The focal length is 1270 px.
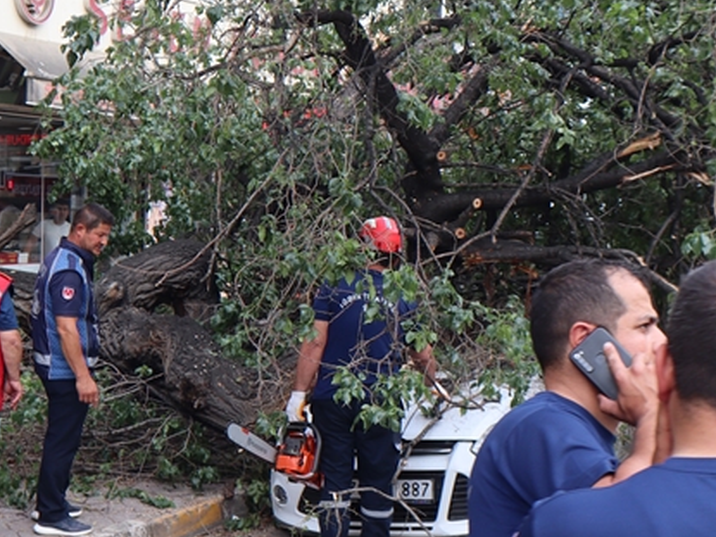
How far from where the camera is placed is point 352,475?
6.99m

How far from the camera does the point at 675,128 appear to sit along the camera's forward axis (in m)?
7.50

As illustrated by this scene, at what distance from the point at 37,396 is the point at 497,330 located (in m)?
5.32

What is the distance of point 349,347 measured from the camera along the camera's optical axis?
676cm

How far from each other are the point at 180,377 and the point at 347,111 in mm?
2018

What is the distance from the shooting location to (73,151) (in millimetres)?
8274

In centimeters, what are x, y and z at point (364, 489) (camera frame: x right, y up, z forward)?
(4, -120, 691)

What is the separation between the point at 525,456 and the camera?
2.39 meters

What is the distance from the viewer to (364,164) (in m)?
7.40

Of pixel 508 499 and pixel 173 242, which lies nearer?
pixel 508 499

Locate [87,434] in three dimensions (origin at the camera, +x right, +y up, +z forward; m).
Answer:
(-1.92, -1.17, 9.03)

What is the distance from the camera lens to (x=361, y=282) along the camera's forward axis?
257 inches

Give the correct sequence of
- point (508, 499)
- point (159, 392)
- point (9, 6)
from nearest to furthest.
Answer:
1. point (508, 499)
2. point (159, 392)
3. point (9, 6)

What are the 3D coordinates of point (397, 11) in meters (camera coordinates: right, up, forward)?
(0.23, 1.47, 7.20)

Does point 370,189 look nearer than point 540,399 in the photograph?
No

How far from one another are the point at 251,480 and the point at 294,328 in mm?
1733

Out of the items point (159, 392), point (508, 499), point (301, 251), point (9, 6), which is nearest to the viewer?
point (508, 499)

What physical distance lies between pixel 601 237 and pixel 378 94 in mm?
1878

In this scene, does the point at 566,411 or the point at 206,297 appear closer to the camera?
the point at 566,411

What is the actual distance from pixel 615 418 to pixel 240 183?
19.2ft

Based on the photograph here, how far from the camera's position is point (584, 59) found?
7.46 metres

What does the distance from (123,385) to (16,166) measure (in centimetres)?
892

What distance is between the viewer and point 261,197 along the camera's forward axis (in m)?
7.86
